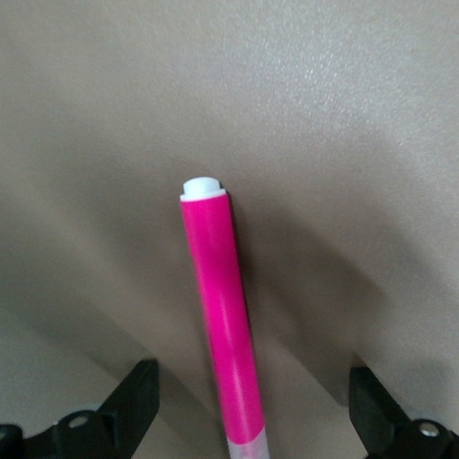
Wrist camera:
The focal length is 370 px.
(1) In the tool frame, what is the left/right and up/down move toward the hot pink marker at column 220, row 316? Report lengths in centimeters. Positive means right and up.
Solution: -1.0, +3.7
